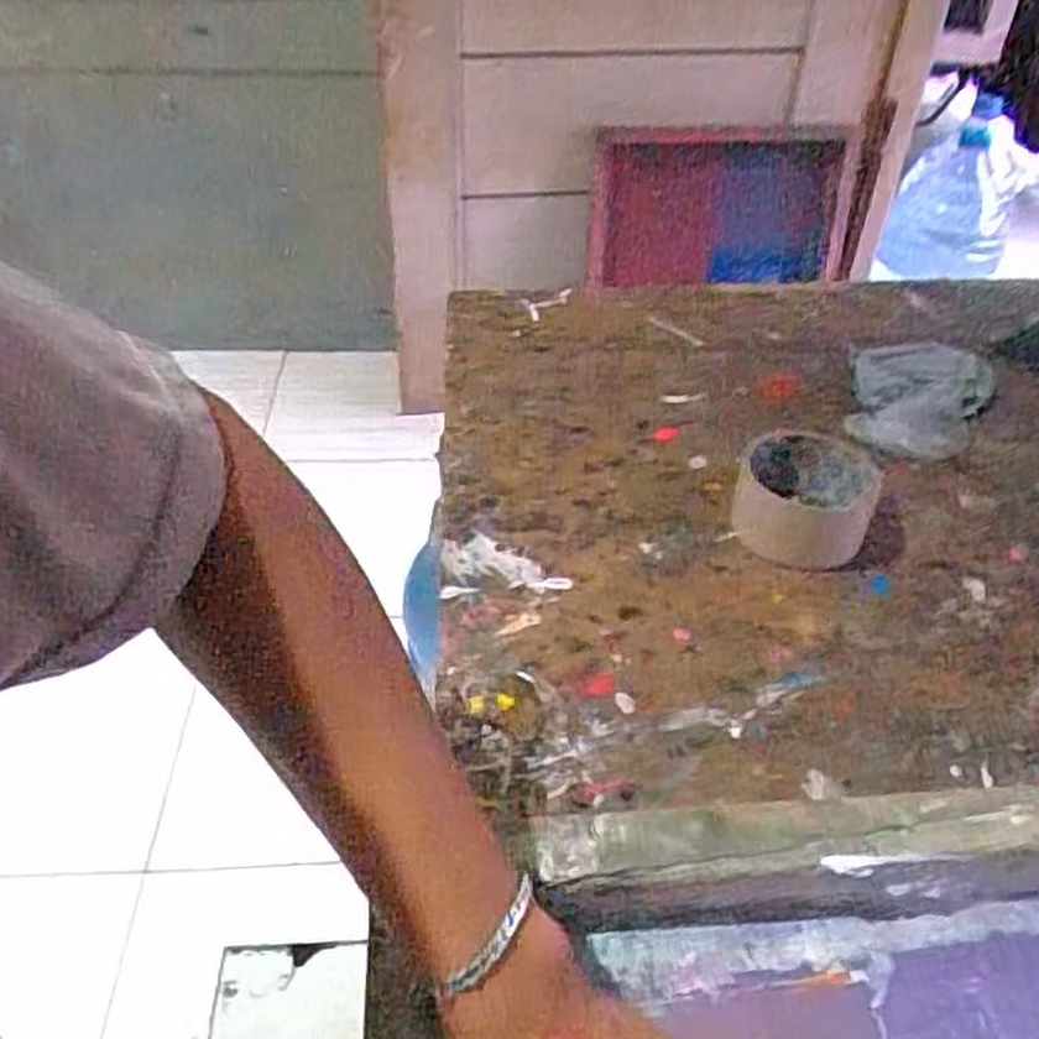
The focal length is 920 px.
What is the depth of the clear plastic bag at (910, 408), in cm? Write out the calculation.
Endpoints: (852, 391), (994, 391)
Actual span ≈ 10.7 cm
Span in pixels = 994 - 852 = 142 px
Depth = focal length * actual span / span in pixels = 920 * 10.7 / 142 = 69.3 cm
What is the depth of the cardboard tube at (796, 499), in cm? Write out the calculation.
Endpoints: (732, 498), (880, 498)
Actual span ≈ 9.5 cm
Span in pixels = 880 - 732 = 148 px
Depth = focal length * actual span / span in pixels = 920 * 9.5 / 148 = 59.1 cm
